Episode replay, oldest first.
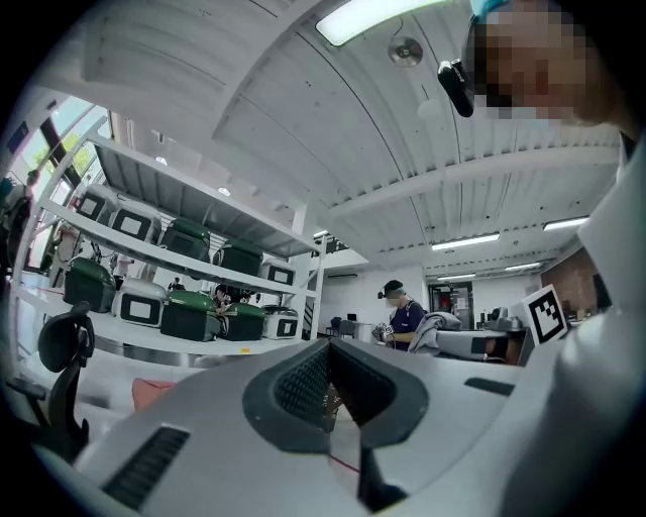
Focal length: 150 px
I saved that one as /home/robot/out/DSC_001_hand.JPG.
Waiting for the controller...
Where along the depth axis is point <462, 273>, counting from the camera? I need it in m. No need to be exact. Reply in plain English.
3.7 m or so.
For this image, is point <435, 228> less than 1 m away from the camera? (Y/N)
N
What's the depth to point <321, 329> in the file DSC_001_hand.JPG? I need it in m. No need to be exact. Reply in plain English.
It's 5.0 m away.
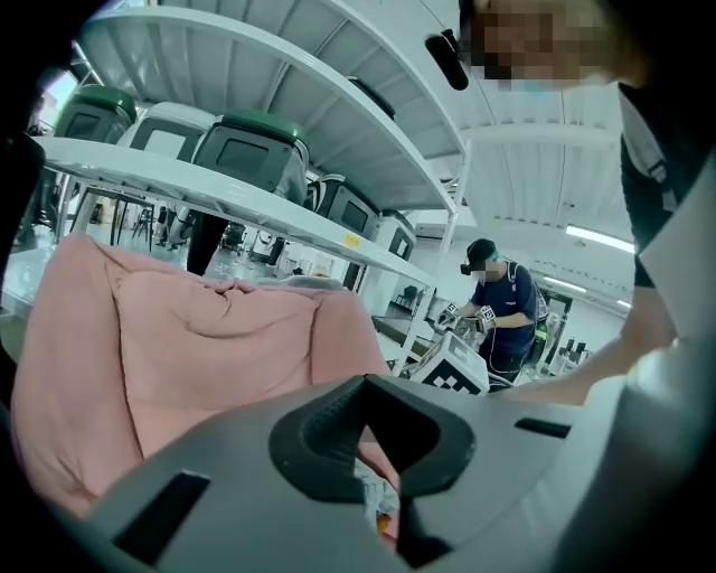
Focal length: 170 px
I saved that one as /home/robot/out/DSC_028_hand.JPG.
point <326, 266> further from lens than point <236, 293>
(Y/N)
Y
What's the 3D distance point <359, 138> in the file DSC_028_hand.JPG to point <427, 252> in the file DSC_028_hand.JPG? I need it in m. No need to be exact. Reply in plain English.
Roughly 4.2 m.
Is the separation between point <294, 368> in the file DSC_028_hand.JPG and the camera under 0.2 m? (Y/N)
N
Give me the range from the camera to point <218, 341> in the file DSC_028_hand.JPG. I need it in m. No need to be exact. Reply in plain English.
I'd estimate 0.2 m.
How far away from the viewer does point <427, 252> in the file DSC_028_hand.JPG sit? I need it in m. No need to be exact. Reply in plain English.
4.3 m, roughly.
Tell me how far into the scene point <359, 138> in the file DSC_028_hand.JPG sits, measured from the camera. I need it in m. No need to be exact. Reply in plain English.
Approximately 0.5 m.
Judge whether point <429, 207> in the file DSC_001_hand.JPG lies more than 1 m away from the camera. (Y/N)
Y
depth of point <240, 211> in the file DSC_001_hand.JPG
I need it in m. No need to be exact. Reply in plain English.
Looks like 0.9 m.
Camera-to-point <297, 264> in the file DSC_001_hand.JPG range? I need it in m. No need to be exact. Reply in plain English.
It's roughly 1.7 m from the lens.
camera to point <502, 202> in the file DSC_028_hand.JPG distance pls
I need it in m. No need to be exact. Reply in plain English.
Roughly 2.1 m.
